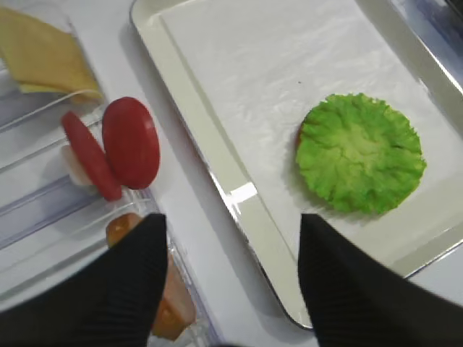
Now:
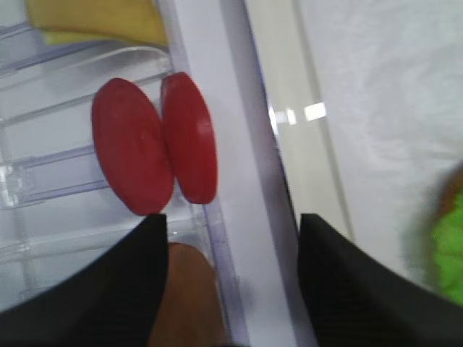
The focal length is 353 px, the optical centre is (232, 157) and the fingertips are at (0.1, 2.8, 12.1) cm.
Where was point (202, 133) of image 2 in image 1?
[148, 128]
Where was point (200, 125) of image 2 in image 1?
[146, 123]
